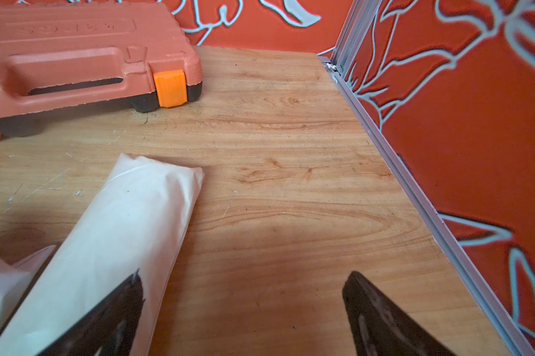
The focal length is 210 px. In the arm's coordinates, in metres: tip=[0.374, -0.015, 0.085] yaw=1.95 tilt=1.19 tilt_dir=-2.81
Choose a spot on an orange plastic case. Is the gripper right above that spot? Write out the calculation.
Orange plastic case: at (40, 58)
Spot straight below the gripper: (234, 312)
Gap right in the picture ~ -0.210 m
Gap up in the picture ~ 0.188 m
Picture right, in the arm's axes = (cos(yaw), sin(yaw)) = (cos(1.95), sin(1.95)) = (-0.370, 0.929)
Picture up, in the arm's axes = (-sin(yaw), cos(yaw)) = (-0.929, -0.370)
Move = gap right * picture right + gap up * picture up = -0.210 * (-0.370, 0.929) + 0.188 * (-0.929, -0.370) = (-0.097, -0.265) m
Goal = tip + move = (0.374, -0.015) + (-0.097, -0.265) = (0.277, -0.280) m
Distance to move = sqrt((-0.097)**2 + (-0.265)**2) = 0.282 m
Lined up (within 0.02 m)? 0.282 >= 0.02, so no
